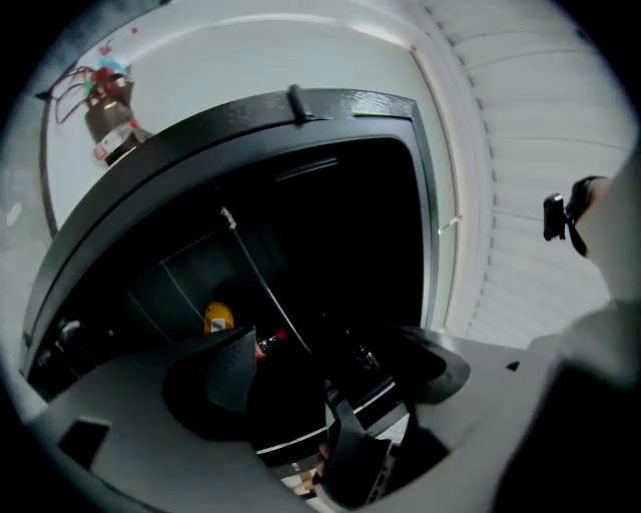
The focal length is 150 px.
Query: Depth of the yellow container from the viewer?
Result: About 0.270 m.
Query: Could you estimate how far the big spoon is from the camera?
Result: I can't answer that: there isn't a big spoon in the photo.
